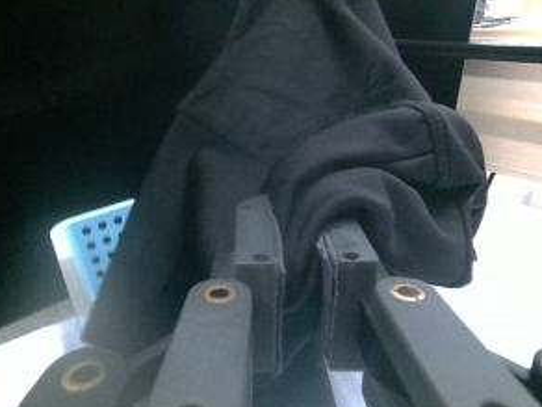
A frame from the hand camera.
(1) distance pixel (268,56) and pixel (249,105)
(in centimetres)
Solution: 2.4
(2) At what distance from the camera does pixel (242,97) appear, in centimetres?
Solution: 17.0
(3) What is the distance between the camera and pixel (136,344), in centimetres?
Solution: 15.8
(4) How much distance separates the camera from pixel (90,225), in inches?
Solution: 14.5
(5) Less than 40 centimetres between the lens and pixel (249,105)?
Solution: yes
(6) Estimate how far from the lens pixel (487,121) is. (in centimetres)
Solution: 151.8
